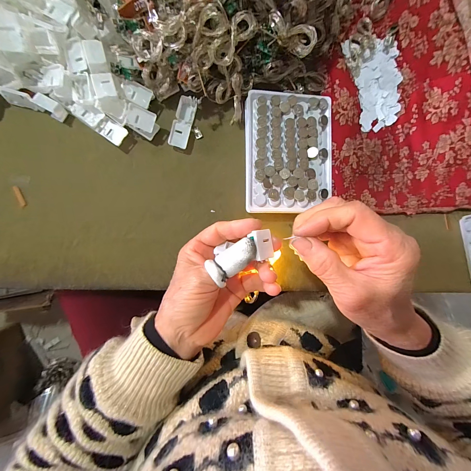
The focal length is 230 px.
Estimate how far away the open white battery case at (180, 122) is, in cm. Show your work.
Opposite edges: (190, 95), (176, 148)
Real size ≈ 6.0 cm
Apparent size = sqrt((190 - 176)^2 + (148 - 95)^2) = 55 px
Depth = focal length * real size / apparent size = 230 * 6.0 / 55 = 25.1 cm
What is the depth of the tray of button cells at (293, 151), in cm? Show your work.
Opposite edges: (286, 92), (286, 213)
Real size ≈ 13.5 cm
Apparent size = 213 - 92 = 121 px
Depth = focal length * real size / apparent size = 230 * 13.5 / 121 = 25.7 cm
